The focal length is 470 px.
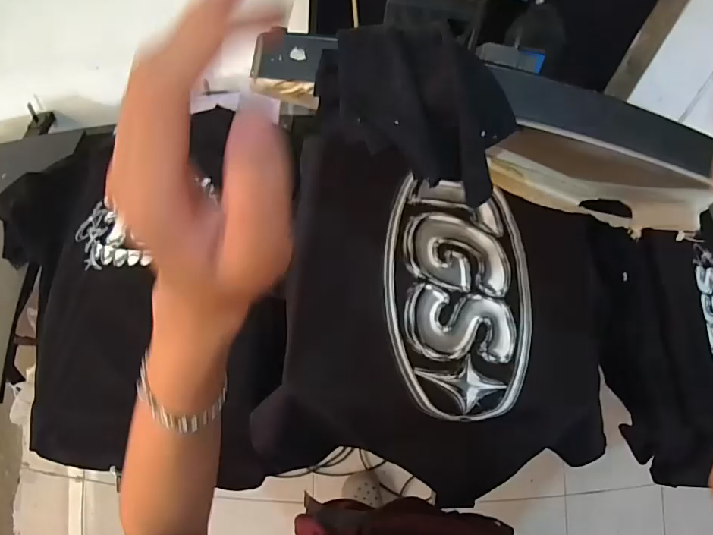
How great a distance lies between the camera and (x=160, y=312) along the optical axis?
223mm

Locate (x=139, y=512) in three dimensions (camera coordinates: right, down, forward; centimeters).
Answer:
(-16.2, 16.1, 27.1)

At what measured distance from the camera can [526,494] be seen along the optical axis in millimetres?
1224

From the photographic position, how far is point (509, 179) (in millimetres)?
285

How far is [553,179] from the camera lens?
304mm

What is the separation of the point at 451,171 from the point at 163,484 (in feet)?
0.868

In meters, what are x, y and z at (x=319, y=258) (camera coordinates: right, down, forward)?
(-0.047, -0.012, 0.597)

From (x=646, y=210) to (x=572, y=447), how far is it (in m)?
0.440

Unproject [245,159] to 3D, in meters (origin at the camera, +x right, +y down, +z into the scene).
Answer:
(-0.036, -0.034, 0.142)

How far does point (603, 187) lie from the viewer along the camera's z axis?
0.310 meters

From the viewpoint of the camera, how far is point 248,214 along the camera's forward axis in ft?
0.477

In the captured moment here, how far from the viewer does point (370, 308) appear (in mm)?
570

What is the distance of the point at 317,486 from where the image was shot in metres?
1.238

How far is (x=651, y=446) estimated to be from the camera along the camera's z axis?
0.613 metres
